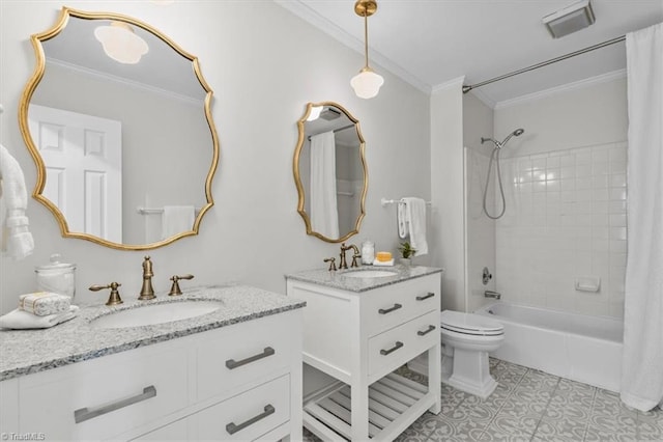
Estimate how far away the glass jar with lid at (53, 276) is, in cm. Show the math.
Edges: (56, 253), (56, 293)
True span: about 12.7 cm
Span in pixels = 293 - 253 = 40 px
Focal length: about 320 px
Depth = focal length * true span / span in pixels = 320 * 12.7 / 40 = 101.6 cm
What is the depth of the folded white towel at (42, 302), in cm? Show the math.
Edges: (18, 303), (71, 303)
True span: about 14.7 cm
Span in pixels = 71 - 18 = 53 px
Depth = focal length * true span / span in pixels = 320 * 14.7 / 53 = 88.8 cm
